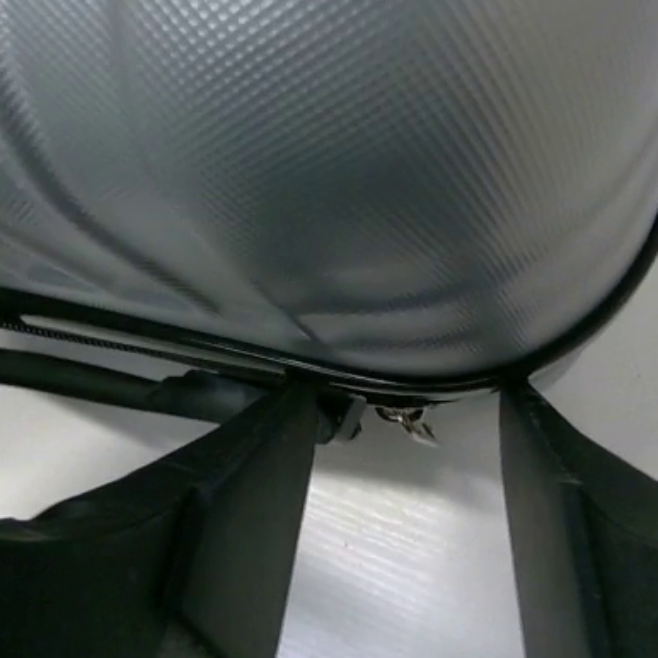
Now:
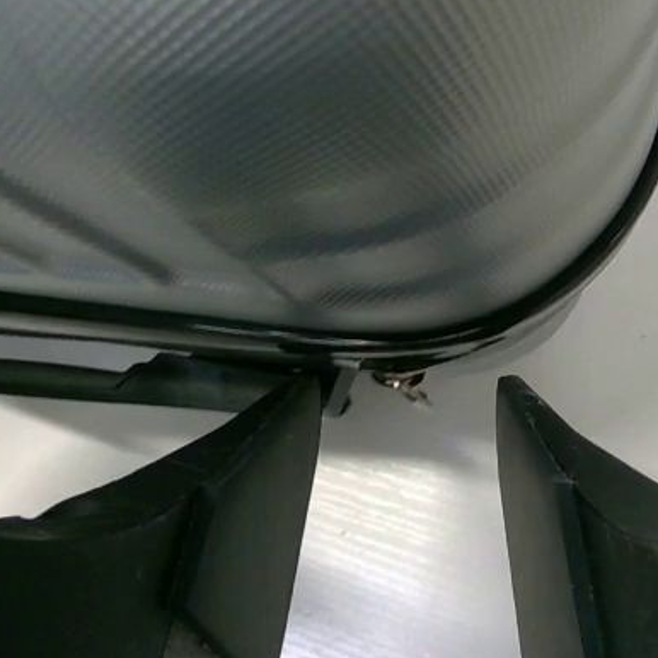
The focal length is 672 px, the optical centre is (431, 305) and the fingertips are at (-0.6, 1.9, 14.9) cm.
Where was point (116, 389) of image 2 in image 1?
[148, 398]
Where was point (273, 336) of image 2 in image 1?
[297, 365]
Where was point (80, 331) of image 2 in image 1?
[127, 341]
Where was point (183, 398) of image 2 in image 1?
[206, 411]
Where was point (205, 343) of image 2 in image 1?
[236, 363]
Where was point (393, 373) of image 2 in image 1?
[397, 408]
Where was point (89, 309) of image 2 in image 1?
[139, 324]
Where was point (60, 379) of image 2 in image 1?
[100, 382]
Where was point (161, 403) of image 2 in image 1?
[185, 414]
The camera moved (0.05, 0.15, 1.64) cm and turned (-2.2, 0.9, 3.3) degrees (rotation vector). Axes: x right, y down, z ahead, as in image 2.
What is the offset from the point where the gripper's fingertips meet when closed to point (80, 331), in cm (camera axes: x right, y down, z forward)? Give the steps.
Same point in image 1: (127, 341)
Lens distortion: small
Corrected for the turn = (127, 341) rotated by (2.2, -0.9, -3.3) degrees = (117, 333)
Shift in x = 117 - 80 = 37 px
Pixels from centre = 117 - 431 = -314 px
Depth = (focal length · move right - pixels from centre · move ahead) / shift = (672 · 0.05 - (-314) · 1.64) / 37 = (33.6 - (-514.96)) / 37 = 548.56 / 37 = 14.8 cm
Right of the camera = (x - centre x) · depth / focal length = (80 - 431) · 14.8 / 672 = -7.7 cm
Down from the camera = (y - centre y) · depth / focal length = (331 - 305) · 14.8 / 672 = 0.6 cm
From the fingertips = (right, down, depth) - fingertips = (-7.7, 0.6, 14.8) - (-0.6, 1.9, 14.9) = (-7.1, -1.3, -0.1) cm
Is that point where the fingertips would close? no
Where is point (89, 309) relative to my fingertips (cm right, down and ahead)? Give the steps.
Same point in image 1: (139, 324)
Lens distortion: small
Corrected for the turn = (139, 324) rotated by (2.2, -0.9, -3.3) degrees = (127, 315)
Shift in x = 127 - 89 = 38 px
Pixels from centre = 127 - 431 = -304 px
Depth = (focal length · move right - pixels from centre · move ahead) / shift = (672 · 0.05 - (-304) · 1.64) / 38 = (33.6 - (-498.56)) / 38 = 532.16 / 38 = 14.0 cm
Right of the camera = (x - centre x) · depth / focal length = (89 - 431) · 14.0 / 672 = -7.1 cm
Down from the camera = (y - centre y) · depth / focal length = (309 - 305) · 14.0 / 672 = 0.1 cm
From the fingertips = (right, down, depth) - fingertips = (-7.1, 0.1, 14.0) - (-0.6, 1.9, 14.9) = (-6.5, -1.8, -0.9) cm
Is that point where the fingertips would close? no
